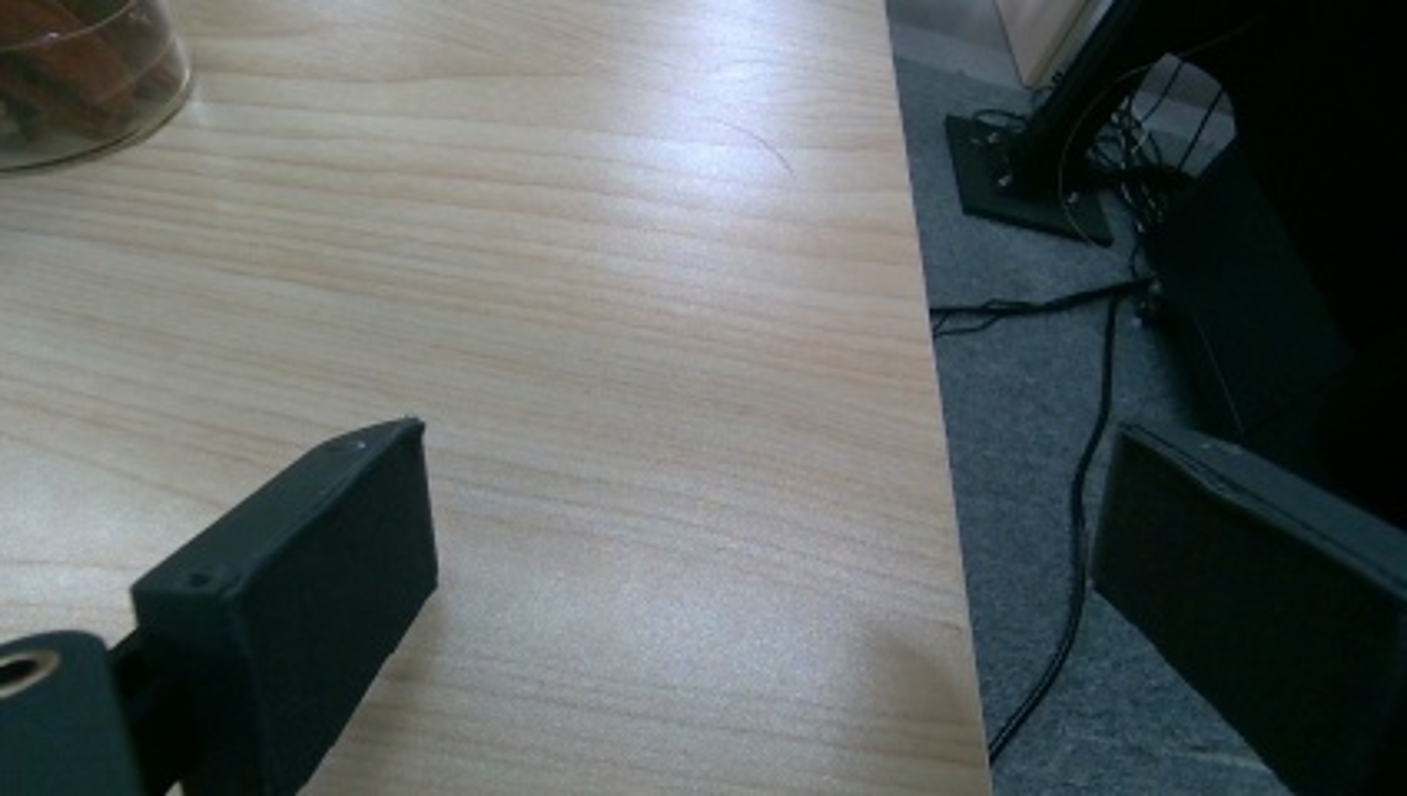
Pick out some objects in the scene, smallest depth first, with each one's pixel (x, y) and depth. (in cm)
1. clear plastic container: [77, 77]; 12.7 cm
2. black cable: [1076, 601]; 85.2 cm
3. black cable: [993, 310]; 112.2 cm
4. black cable: [1007, 121]; 142.9 cm

